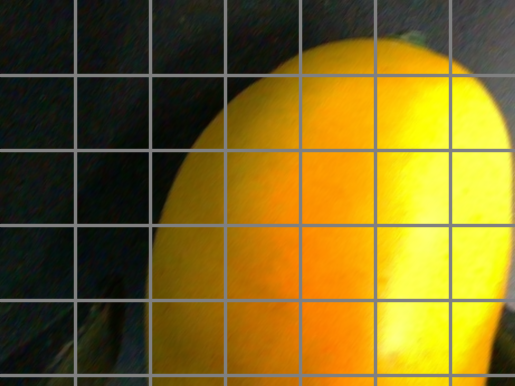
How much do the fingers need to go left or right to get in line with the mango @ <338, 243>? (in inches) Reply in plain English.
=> Roughly 0.2 inches right.
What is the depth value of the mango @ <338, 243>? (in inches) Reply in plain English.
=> Close to 2.5 inches.
